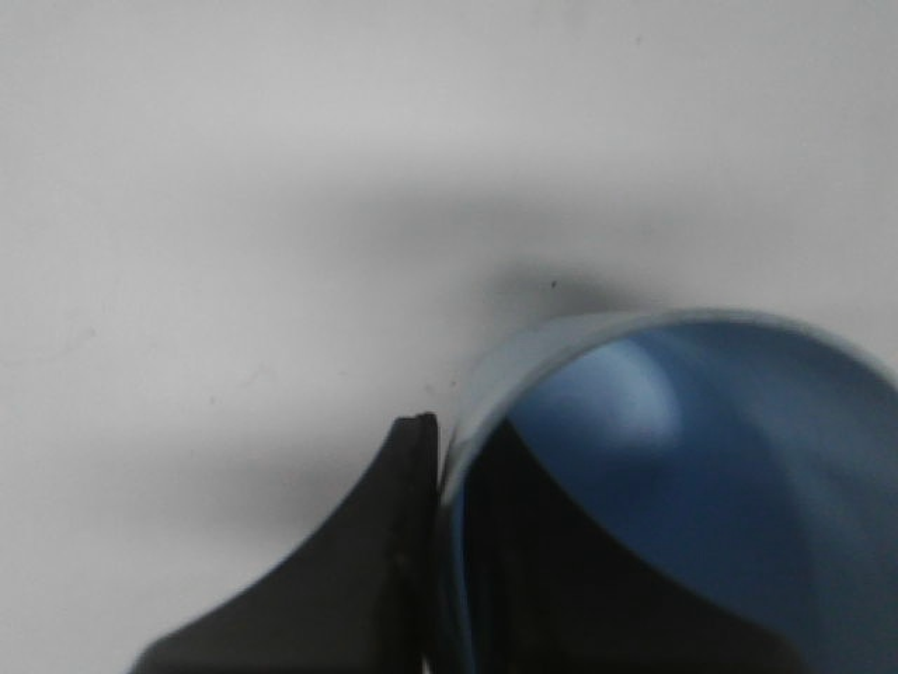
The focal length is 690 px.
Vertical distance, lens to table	7 inches.
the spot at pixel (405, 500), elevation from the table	4 inches.
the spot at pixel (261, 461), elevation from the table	0 inches.
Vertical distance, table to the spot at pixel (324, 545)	4 inches.
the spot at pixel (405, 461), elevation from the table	3 inches.
